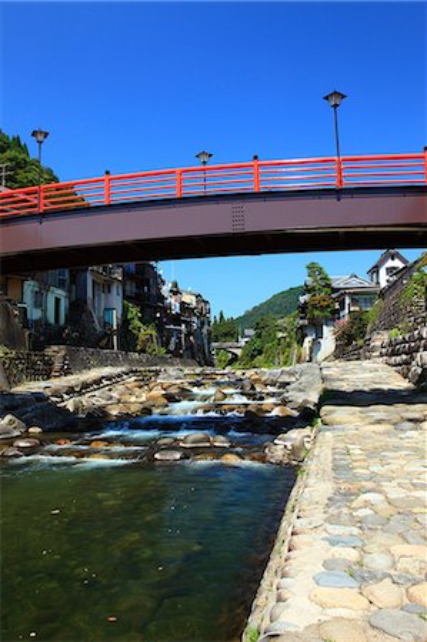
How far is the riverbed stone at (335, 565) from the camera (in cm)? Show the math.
Opposite edges: (323, 563), (350, 565)
Physical span ≈ 20.4 cm
Apparent span = √((350 - 323)² + (565 - 563)²) = 27 px
Focal length ≈ 480 px
Depth = focal length · physical span / apparent span = 480 · 20.4 / 27 = 362.7 cm
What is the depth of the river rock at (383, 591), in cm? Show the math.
Opposite edges: (362, 593), (404, 593)
Physical span ≈ 27.9 cm
Apparent span = 404 - 362 = 42 px
Depth = focal length · physical span / apparent span = 480 · 27.9 / 42 = 318.9 cm
